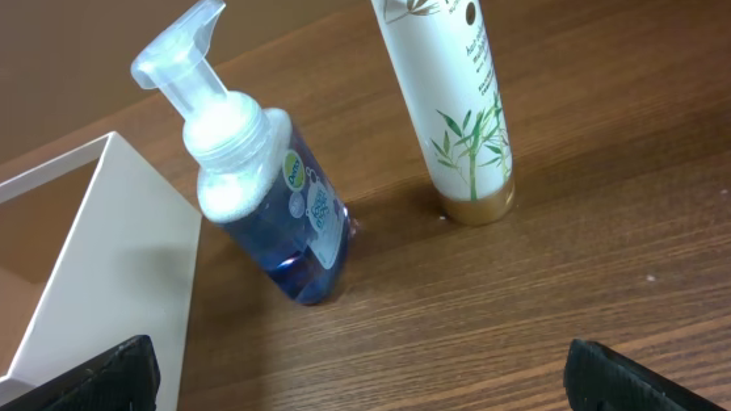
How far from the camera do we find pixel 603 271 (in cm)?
22.0

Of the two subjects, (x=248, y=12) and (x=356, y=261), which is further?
(x=248, y=12)

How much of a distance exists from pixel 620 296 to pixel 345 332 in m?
0.15

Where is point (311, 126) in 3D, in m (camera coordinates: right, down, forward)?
(-0.051, -0.075, 0.408)

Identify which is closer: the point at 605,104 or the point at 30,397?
the point at 30,397

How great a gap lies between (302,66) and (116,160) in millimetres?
261

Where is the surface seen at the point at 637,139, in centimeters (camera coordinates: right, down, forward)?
(17.2, -4.1, 26.4)

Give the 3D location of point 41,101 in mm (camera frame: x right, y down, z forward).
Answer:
(-454, -145, 597)

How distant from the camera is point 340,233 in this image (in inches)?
11.15

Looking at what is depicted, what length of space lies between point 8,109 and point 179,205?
44.9 centimetres

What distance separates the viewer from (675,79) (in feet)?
0.93

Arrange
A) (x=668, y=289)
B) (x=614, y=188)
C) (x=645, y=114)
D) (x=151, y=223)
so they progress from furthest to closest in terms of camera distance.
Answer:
(x=151, y=223) → (x=645, y=114) → (x=614, y=188) → (x=668, y=289)

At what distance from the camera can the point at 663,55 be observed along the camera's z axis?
302 mm

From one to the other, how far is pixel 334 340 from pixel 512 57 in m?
0.28

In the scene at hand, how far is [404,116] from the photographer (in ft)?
1.20

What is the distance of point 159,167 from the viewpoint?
0.47 m

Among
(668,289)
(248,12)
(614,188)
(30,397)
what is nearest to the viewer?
(30,397)

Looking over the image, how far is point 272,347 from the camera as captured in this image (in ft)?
0.87

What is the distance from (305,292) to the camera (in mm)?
263

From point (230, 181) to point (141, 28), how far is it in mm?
456

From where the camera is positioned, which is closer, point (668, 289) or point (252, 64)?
point (668, 289)

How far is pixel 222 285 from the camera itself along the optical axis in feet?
1.04

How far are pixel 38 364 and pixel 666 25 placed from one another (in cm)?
45.4
